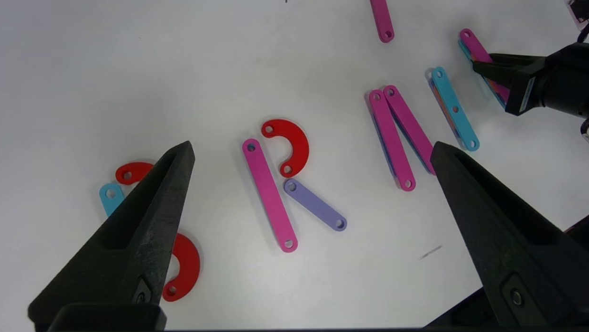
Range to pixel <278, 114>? 358 millimeters
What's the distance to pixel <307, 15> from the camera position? 378 millimeters
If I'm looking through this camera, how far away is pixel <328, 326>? 348 millimeters
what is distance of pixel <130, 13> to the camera 337 millimeters
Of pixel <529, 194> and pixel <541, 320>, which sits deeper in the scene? pixel <529, 194>
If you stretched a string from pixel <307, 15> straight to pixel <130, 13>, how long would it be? 204 millimeters
